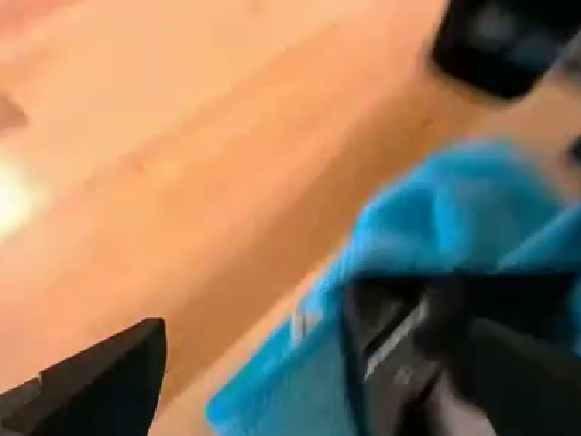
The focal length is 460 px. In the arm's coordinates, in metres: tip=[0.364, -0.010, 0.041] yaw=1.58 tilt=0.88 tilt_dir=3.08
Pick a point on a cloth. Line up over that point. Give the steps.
Cloth: pixel (415, 220)
Where the gripper would land: (301, 375)
Error right in the picture ≈ 0.039 m
Error up in the picture ≈ 0.051 m
Picture right, in the arm's axes = (cos(yaw), sin(yaw)) = (cos(1.58), sin(1.58)) = (-0.009, 1.000)
Picture up, in the arm's axes = (-sin(yaw), cos(yaw)) = (-1.000, -0.009)
Move = error right × picture right + error up × picture up = 0.039 × (-0.009, 1.000) + 0.051 × (-1.000, -0.009) = (-0.051, 0.039) m
New position = tip + move = (0.364, -0.010) + (-0.051, 0.039) = (0.313, 0.029) m
Distance to move = √((-0.051)² + 0.039²) = 0.064 m
Lined up before the move (within 0.02 m)? 0.064 ≥ 0.02, so no
